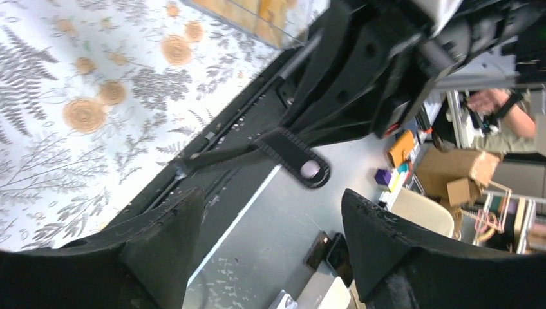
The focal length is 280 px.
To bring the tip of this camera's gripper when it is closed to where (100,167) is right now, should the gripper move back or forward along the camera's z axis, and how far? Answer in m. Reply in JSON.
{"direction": "forward", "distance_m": 0.190}

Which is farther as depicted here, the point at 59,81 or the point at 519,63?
the point at 59,81

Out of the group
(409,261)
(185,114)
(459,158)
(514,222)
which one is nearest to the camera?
(409,261)

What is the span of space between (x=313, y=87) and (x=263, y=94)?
1.075ft

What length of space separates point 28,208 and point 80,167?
6.4 cm

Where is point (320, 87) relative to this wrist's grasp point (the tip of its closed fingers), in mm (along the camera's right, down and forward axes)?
(33, -65, 33)

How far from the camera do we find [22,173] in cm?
29.1

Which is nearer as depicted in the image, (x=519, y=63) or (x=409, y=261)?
(x=409, y=261)

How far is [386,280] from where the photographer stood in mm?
88

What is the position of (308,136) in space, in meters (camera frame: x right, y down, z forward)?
(0.026, -0.015, 0.208)

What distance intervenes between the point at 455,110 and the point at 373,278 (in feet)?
4.480

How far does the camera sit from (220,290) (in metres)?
0.474

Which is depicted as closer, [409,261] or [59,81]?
[409,261]

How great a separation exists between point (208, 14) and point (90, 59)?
0.180 meters

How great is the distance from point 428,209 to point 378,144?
0.988 metres

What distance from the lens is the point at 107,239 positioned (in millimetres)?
77

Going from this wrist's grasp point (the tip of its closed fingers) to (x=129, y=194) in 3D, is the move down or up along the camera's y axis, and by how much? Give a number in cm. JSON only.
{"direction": "down", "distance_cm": 3.1}

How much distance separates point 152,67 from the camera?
14.51 inches

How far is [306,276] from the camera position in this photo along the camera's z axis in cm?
63.0

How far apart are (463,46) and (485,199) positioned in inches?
181.36

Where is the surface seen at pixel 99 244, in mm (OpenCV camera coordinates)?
(-46, 23, 72)

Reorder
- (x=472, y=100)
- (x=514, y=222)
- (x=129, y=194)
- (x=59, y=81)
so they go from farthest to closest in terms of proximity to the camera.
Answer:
1. (x=514, y=222)
2. (x=472, y=100)
3. (x=129, y=194)
4. (x=59, y=81)

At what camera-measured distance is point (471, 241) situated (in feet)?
11.408

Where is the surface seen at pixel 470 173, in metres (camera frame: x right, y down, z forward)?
(2.014, 0.164, 2.816)

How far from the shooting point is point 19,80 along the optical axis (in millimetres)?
283

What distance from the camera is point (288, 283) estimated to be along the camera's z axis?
591 mm

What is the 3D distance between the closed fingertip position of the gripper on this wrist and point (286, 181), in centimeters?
40.8
